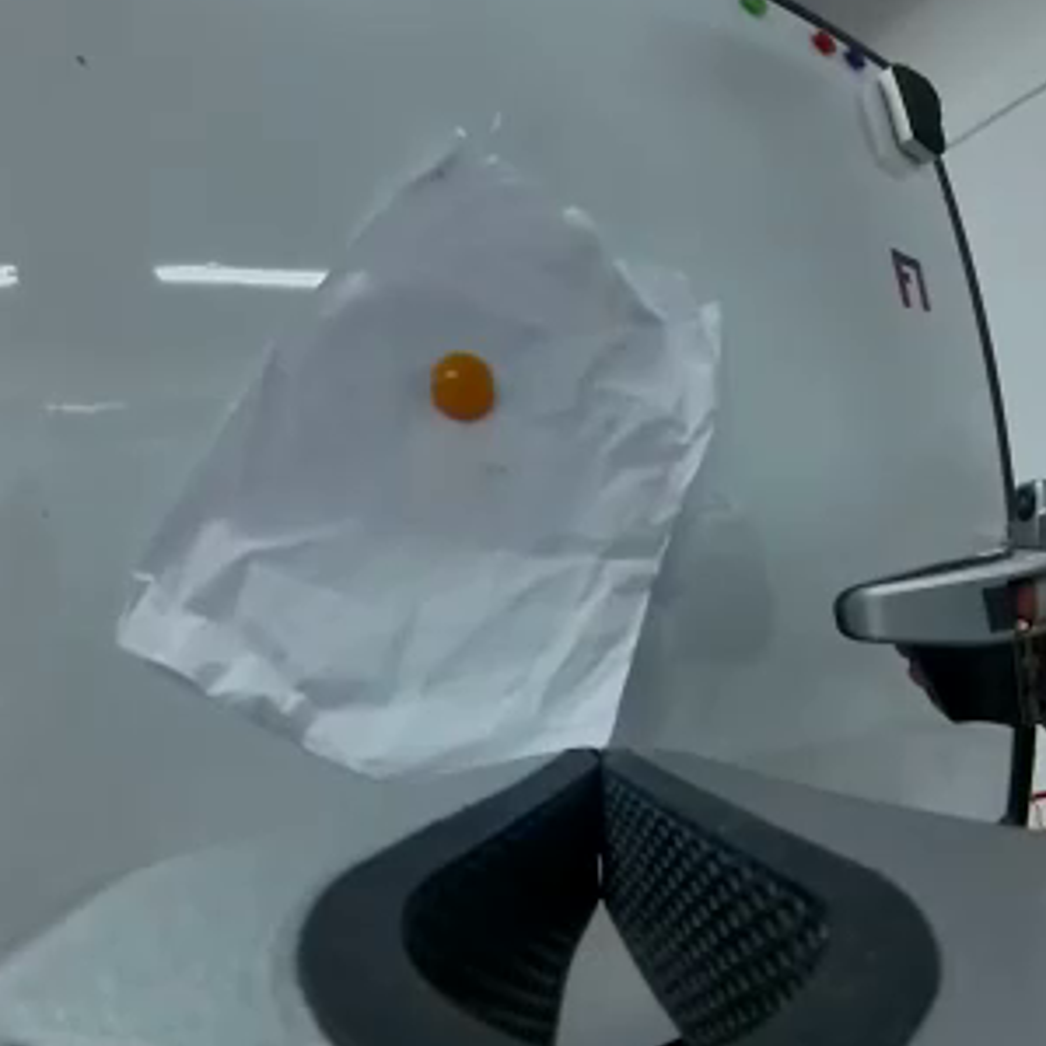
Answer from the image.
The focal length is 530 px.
1. Planning a pinch grasp on the paper: how wide is it?
A: 0.12 metres
B: 0.21 metres
C: 0.07 metres
B
2. Give me the range from the camera to the paper.
A: 0.24 metres
B: 0.13 metres
C: 0.07 metres
A
